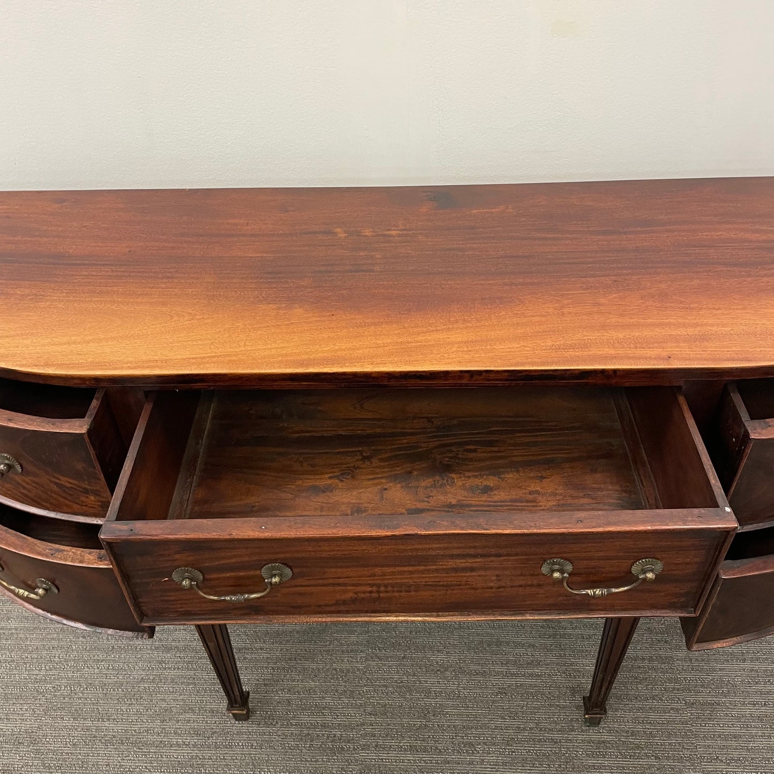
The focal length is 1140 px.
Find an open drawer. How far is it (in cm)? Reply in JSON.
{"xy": [416, 507], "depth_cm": 135.9}
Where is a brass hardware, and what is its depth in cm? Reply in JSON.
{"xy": [636, 570], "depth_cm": 122.0}
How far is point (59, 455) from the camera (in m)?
1.282
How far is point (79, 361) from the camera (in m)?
1.236
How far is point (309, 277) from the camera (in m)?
1.343
